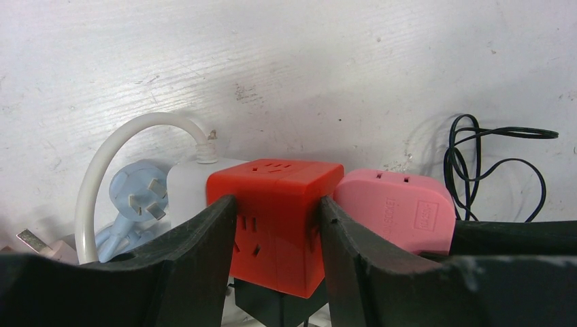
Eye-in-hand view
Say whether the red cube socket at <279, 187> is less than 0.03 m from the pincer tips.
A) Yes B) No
A)
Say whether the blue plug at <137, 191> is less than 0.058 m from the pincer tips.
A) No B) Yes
A)
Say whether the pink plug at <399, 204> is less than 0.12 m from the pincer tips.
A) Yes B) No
A)
